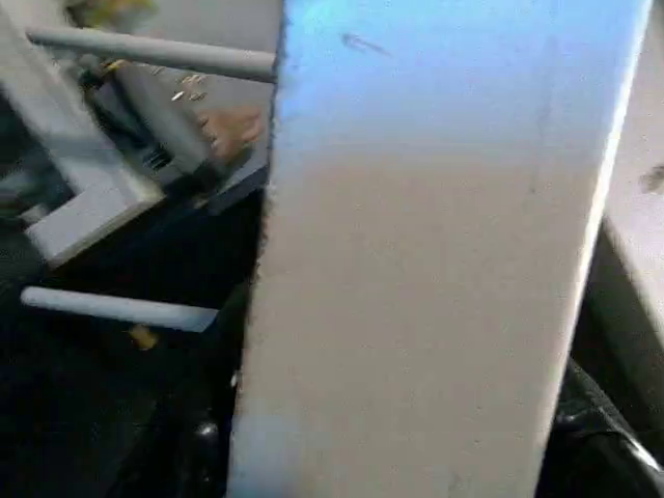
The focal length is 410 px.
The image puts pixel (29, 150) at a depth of 58 cm.
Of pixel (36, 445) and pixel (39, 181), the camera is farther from pixel (39, 181).
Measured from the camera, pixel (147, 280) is 69 cm away.
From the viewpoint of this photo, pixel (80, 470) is 53 cm away.
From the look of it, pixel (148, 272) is 69 cm from the camera.
